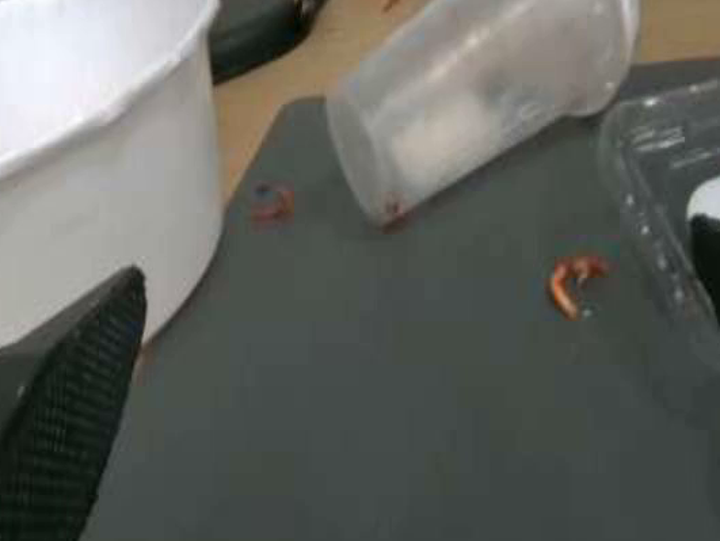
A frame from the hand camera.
- From where this photo was taken, how far away is the cup located at [488, 67]?
- 30.8cm
- point [621, 125] vs point [605, 56], which is further away
- point [605, 56]
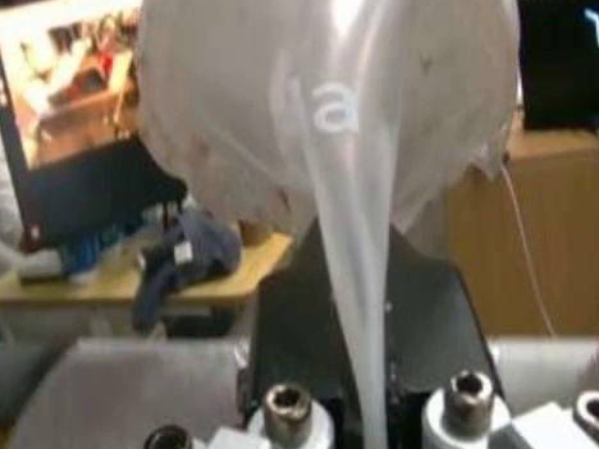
- From where this photo was taken, how far away is point [593, 62]?
- 124.2cm
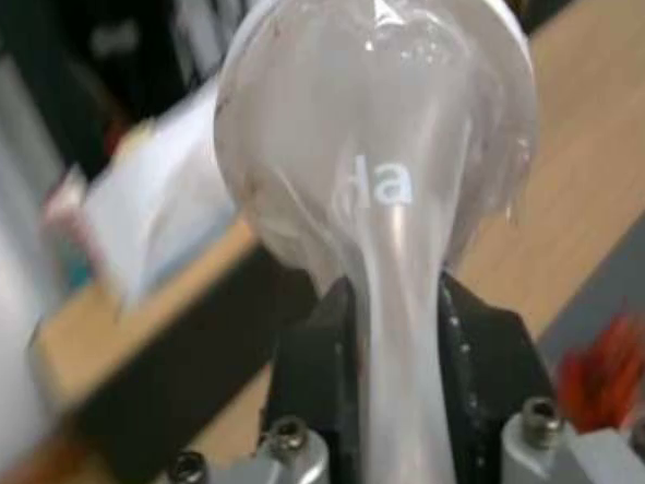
- From where this photo was taken, how far away is point [559, 87]?
- 57.5cm
